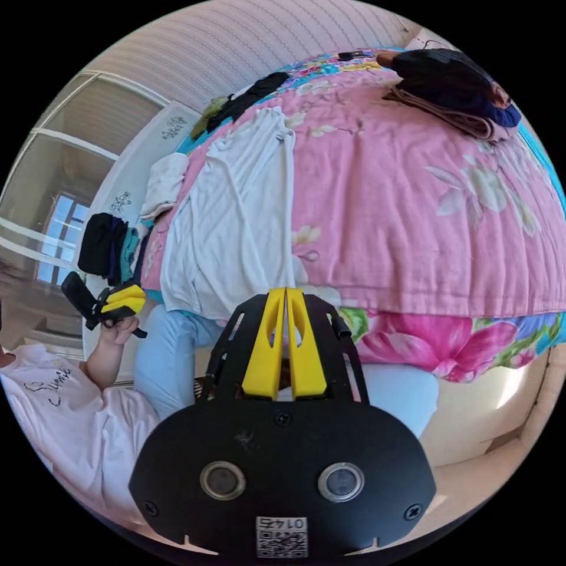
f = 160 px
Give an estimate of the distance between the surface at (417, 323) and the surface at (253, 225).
About 27.5 cm, straight-line.
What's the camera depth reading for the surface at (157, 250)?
I'd say 56.1 cm.
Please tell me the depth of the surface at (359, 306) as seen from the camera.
I'd say 18.6 cm.
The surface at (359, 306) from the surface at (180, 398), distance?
roughly 45.8 cm
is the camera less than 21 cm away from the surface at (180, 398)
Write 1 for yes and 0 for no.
0
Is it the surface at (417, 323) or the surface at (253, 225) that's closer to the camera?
The surface at (417, 323), I think.
